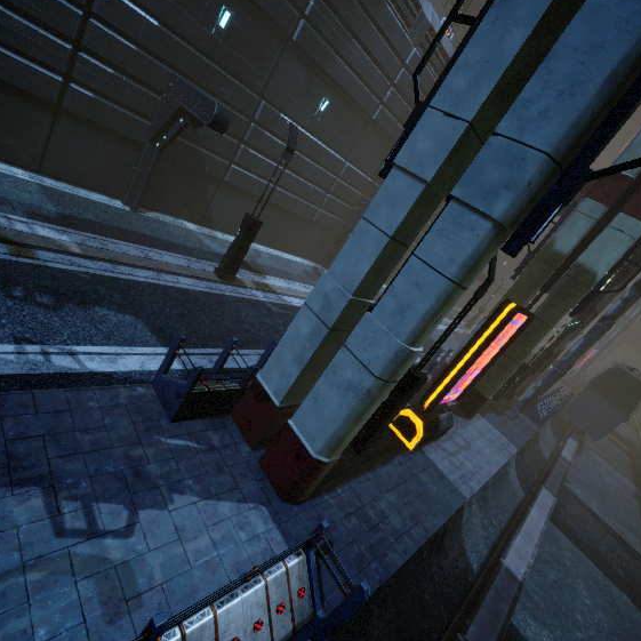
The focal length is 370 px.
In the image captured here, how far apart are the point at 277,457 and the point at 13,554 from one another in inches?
141

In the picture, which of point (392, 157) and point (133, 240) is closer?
point (392, 157)

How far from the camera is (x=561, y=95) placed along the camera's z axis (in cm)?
422

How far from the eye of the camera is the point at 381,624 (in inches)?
251

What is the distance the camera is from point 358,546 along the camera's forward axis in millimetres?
6664

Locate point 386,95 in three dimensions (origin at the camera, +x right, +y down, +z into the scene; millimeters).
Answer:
(3335, -11325, 18081)

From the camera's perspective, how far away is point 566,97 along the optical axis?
13.7ft

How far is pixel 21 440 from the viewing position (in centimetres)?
505

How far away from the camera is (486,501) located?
11.6m

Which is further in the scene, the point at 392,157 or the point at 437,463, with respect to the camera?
the point at 437,463

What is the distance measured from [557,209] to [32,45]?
13.6 meters

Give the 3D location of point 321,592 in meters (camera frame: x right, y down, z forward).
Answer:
(0.02, 4.08, 5.59)

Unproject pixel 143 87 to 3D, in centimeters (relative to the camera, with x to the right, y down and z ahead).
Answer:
(-590, -779, 1209)

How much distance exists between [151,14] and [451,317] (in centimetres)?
3149

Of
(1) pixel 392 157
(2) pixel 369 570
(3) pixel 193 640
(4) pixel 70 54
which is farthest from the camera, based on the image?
(4) pixel 70 54

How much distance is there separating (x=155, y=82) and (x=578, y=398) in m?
29.4

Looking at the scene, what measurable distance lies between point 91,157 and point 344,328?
11.9 meters

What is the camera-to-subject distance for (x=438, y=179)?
207 inches

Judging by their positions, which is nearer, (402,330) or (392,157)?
(402,330)

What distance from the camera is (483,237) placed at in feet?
15.5

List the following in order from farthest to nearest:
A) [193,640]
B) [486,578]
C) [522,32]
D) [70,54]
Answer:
[70,54]
[486,578]
[522,32]
[193,640]

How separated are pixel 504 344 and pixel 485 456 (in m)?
4.48

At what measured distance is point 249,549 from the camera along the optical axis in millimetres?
5541
